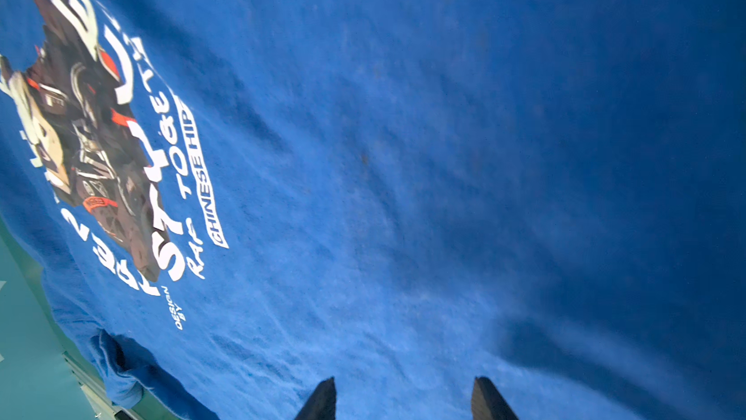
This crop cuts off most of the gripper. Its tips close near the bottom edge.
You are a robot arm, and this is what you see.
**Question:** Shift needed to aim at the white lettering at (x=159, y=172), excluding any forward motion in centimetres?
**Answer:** 12.4 centimetres left / 4.1 centimetres up

